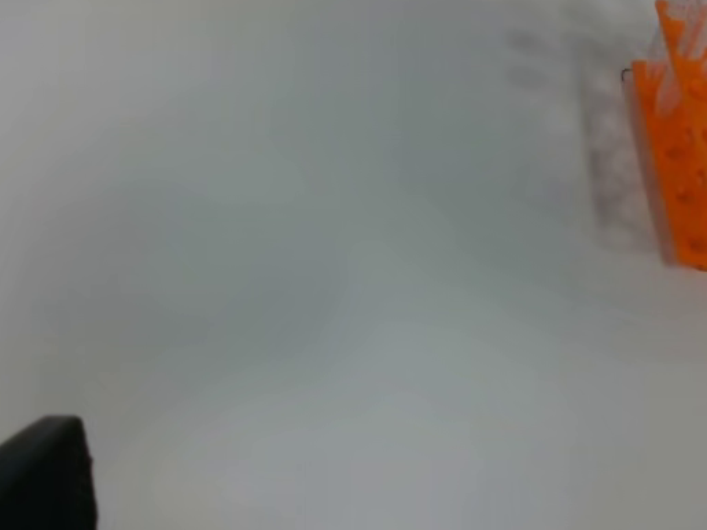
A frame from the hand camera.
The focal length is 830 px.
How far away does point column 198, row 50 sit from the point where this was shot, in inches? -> 21.5 in
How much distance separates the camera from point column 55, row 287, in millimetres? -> 434 mm
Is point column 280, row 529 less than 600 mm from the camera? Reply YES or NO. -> YES
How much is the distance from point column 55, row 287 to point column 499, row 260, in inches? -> 9.2 in
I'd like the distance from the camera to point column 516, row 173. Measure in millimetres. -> 499 mm
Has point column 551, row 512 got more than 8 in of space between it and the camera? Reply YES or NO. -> YES
